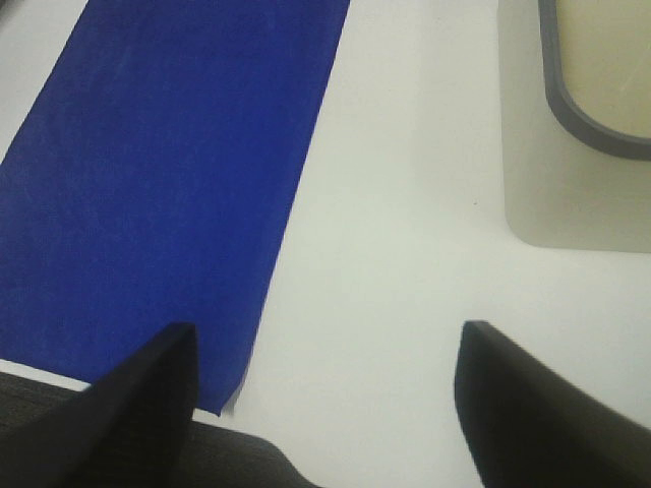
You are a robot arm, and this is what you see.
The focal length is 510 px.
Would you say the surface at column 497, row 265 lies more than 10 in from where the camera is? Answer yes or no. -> Yes
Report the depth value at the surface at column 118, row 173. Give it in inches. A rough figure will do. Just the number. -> 21
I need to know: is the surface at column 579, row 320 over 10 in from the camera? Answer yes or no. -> Yes
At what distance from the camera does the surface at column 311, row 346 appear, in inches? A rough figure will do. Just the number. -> 18
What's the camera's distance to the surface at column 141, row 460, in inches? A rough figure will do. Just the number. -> 3
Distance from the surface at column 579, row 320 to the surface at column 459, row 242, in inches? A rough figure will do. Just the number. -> 5
